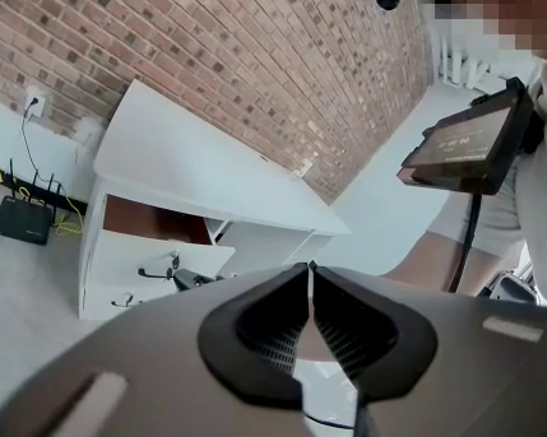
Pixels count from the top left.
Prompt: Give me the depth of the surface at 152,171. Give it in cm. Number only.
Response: 36.4

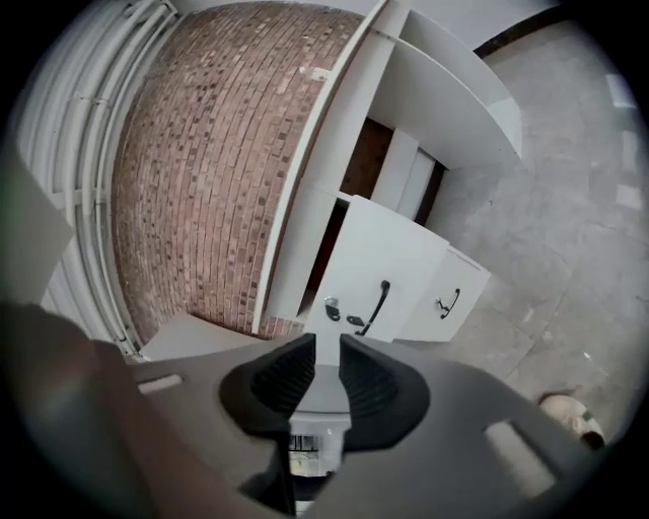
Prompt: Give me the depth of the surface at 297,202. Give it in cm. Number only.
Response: 29.6

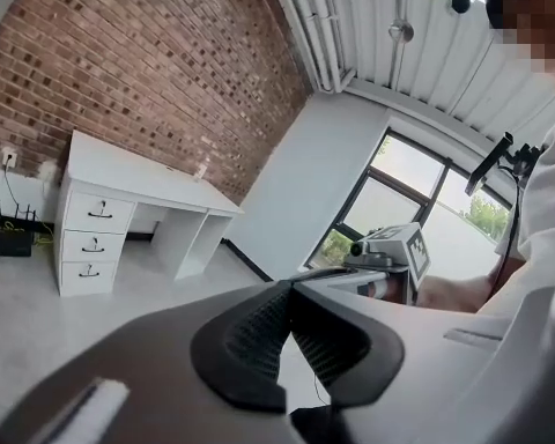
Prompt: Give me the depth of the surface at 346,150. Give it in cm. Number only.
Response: 207.7

